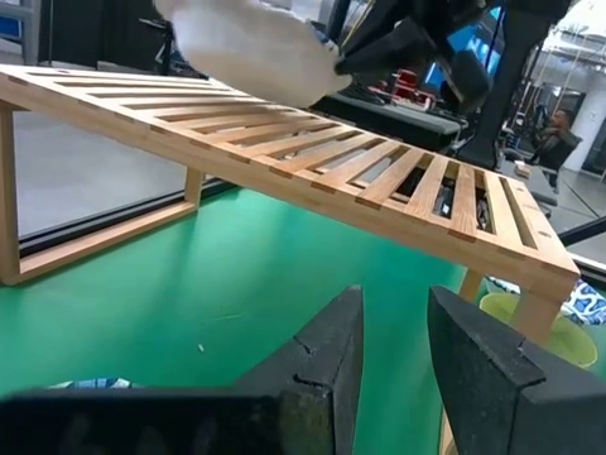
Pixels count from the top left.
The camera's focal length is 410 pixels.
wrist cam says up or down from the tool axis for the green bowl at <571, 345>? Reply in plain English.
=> Shift down.
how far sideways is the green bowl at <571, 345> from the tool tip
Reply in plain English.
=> It's 20.5 centimetres right.
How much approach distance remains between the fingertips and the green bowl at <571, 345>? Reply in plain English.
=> Estimated 25.5 centimetres.
